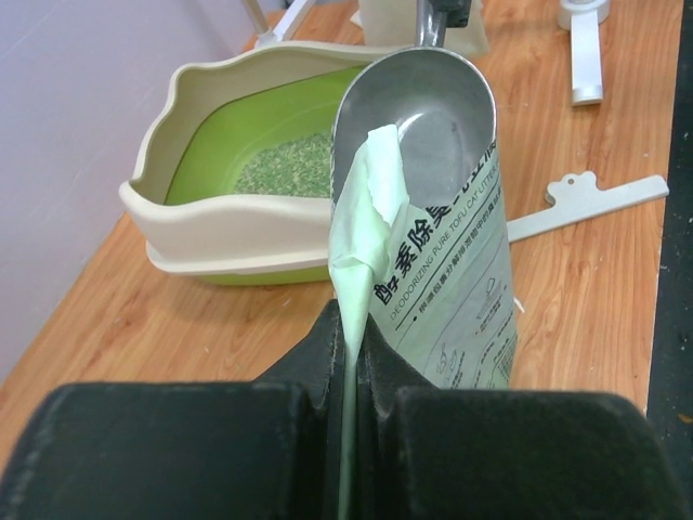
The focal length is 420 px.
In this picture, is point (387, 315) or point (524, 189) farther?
point (524, 189)

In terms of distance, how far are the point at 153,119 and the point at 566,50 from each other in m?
0.619

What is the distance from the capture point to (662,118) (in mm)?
430

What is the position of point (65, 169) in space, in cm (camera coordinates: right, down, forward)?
(-40.1, -13.2, 58.3)

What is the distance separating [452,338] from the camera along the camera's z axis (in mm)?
198

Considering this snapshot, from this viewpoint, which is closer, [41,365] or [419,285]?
[419,285]

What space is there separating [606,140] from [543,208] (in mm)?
107

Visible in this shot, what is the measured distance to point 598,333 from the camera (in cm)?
34.5

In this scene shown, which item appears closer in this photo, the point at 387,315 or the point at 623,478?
the point at 623,478

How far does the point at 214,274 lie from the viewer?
1.486 ft

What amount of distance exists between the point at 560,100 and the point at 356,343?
499 millimetres

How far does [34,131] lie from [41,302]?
0.231 m

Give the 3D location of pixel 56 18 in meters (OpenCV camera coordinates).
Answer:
(-0.386, -0.319, 0.544)

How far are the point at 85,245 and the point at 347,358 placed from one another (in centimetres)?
66.3

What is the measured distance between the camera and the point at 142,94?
664 mm

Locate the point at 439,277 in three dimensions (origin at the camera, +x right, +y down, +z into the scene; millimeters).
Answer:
(36, 6, 175)

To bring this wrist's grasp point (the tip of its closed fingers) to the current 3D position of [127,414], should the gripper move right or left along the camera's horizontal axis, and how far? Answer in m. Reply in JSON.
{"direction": "left", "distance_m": 0.017}

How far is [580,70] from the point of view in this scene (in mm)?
472

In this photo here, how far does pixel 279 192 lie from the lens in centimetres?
55.4

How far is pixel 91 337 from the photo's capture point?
0.546m

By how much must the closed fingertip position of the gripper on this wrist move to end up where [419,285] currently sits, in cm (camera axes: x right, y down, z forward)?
(2.7, -1.0, 1.7)

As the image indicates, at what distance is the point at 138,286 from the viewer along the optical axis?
1.860 feet

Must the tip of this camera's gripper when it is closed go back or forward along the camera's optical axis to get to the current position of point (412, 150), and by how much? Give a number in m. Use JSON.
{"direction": "forward", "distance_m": 0.061}

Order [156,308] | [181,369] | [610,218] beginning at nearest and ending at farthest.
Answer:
[610,218] < [181,369] < [156,308]

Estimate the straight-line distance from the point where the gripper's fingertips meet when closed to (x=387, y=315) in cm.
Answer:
1.5

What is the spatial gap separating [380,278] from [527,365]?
28.2cm

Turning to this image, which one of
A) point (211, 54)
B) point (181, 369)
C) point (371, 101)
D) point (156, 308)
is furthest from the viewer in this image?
point (211, 54)
